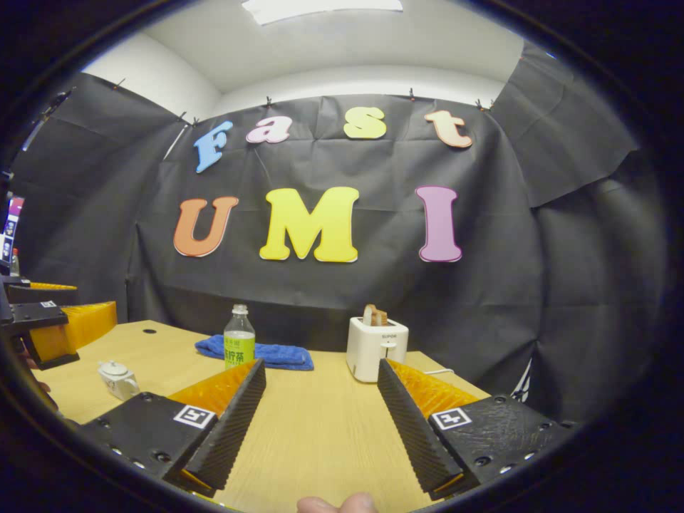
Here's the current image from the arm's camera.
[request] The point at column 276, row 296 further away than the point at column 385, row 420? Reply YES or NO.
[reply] YES
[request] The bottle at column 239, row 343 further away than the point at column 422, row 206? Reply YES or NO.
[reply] NO
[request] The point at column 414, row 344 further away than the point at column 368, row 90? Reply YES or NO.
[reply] NO
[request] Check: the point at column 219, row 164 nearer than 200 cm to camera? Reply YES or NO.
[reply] YES
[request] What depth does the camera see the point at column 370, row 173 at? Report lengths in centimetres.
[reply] approximately 88.0 cm
